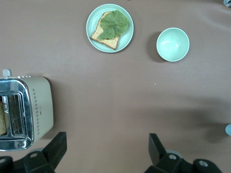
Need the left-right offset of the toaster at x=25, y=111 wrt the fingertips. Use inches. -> left by 11.5 inches
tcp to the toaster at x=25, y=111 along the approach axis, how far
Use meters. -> 0.293 meters
